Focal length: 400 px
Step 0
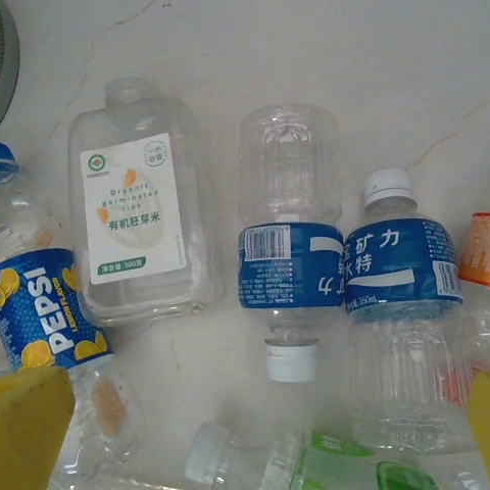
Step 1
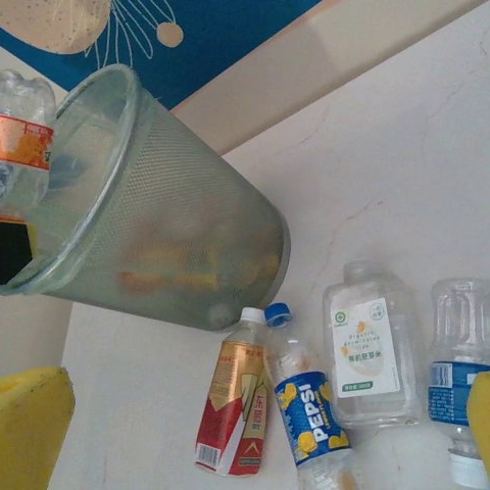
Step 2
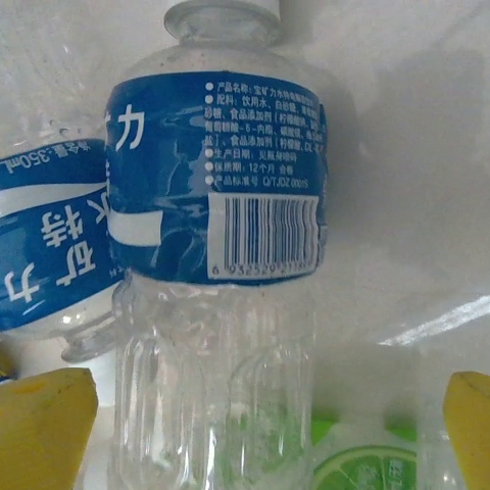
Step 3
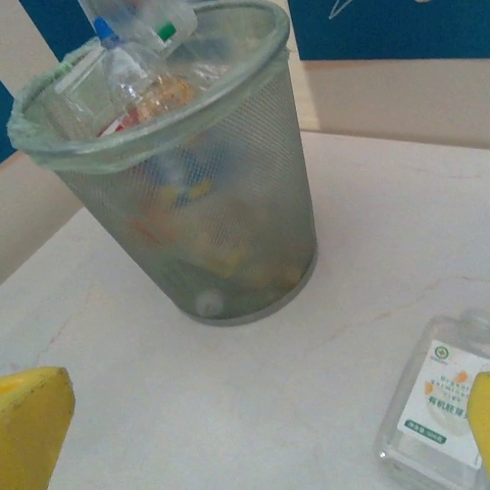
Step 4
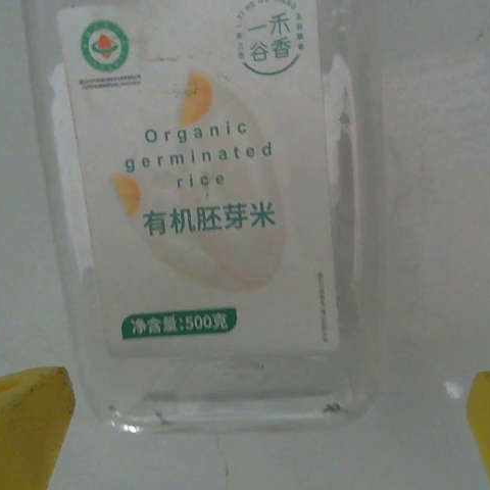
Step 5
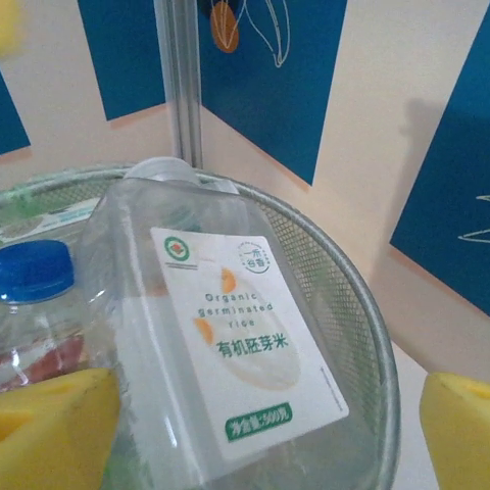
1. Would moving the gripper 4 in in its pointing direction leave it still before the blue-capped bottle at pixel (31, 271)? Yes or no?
no
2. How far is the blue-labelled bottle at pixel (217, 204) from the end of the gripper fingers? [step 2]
1.8 in
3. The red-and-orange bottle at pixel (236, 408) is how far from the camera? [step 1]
17.0 in
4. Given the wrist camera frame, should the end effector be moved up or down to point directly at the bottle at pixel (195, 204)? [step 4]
up
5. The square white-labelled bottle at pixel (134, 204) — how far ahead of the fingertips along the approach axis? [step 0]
6.3 in
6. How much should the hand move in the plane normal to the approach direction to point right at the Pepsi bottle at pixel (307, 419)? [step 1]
1.5 in right, 9.7 in down
